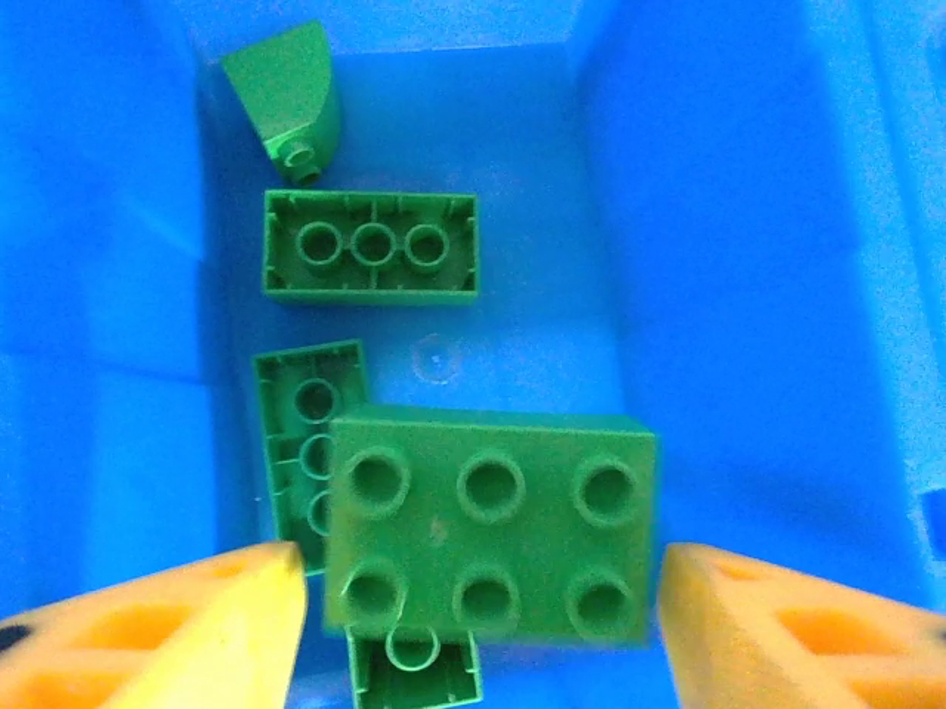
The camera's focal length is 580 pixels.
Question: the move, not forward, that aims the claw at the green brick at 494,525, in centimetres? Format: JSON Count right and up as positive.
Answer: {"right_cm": 0.2, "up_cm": 1.5}

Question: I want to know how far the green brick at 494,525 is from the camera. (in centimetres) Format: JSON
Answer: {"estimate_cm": 7.7}

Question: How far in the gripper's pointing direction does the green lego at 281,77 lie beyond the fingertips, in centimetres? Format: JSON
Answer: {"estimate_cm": 11.6}

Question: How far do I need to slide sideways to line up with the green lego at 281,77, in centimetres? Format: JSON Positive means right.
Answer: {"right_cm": -5.9}

